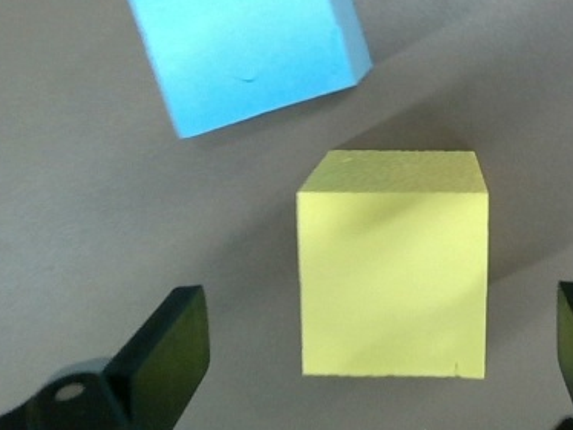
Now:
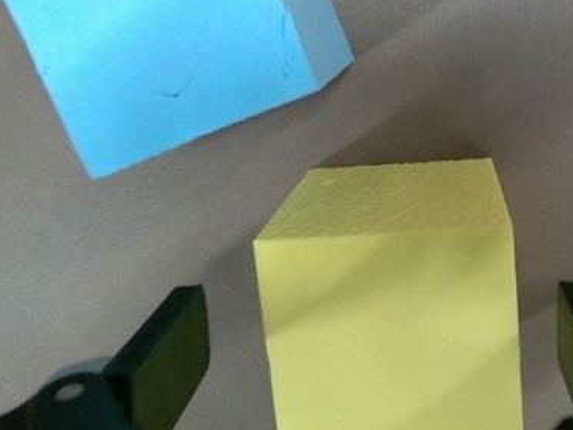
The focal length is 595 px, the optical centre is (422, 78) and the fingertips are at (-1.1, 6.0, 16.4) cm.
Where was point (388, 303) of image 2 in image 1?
[393, 245]
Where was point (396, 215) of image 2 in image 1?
[402, 182]
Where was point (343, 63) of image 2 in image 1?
[367, 67]
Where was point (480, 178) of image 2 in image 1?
[465, 163]
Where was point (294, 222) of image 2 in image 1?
[326, 182]
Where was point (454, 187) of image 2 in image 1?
[445, 168]
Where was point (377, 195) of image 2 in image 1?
[386, 169]
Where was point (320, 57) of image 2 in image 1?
[356, 61]
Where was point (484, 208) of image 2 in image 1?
[468, 182]
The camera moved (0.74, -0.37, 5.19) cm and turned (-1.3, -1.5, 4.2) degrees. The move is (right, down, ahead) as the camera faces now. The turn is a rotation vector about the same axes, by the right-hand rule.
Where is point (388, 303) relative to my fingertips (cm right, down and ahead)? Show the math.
In image 1: (393, 245)
Lens distortion: small
Without the rotation = (393, 245) rotated by (1.3, 1.5, -4.2) degrees = (420, 232)
Disparity in y = 232 - 303 = -71 px
Pixels from centre = 232 - 78 = 154 px
Depth = (focal length * move down - pixels from centre * move ahead) / disparity = (595 * (-0.37) - 154 * 5.19) / (-71) = (-220.15 - 799.26) / (-71) = -1019.41 / (-71) = 14.4 cm
Right of the camera = (x - centre x) * depth / focal length = (388 - 422) * 14.4 / 595 = -0.8 cm
Down from the camera = (y - centre y) * depth / focal length = (303 - 78) * 14.4 / 595 = 5.4 cm
Offset = (right, down, depth) - fingertips = (-0.8, 5.4, 14.4) - (-1.1, 6.0, 16.4) = (0.3, -0.6, -2.0) cm
Is that point where the fingertips would close? yes
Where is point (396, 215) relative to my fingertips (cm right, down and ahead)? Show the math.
In image 1: (402, 182)
Lens distortion: small
Without the rotation = (402, 182) rotated by (1.3, 1.5, -4.2) degrees = (425, 169)
Disparity in y = 169 - 215 = -46 px
Pixels from centre = 169 - 78 = 91 px
Depth = (focal length * move down - pixels from centre * move ahead) / disparity = (595 * (-0.37) - 91 * 5.19) / (-46) = (-220.15 - 472.29) / (-46) = -692.44 / (-46) = 15.1 cm
Right of the camera = (x - centre x) * depth / focal length = (396 - 422) * 15.1 / 595 = -0.7 cm
Down from the camera = (y - centre y) * depth / focal length = (215 - 78) * 15.1 / 595 = 3.5 cm
Offset = (right, down, depth) - fingertips = (-0.7, 3.5, 15.1) - (-1.1, 6.0, 16.4) = (0.4, -2.5, -1.3) cm
Is that point where the fingertips would close? no
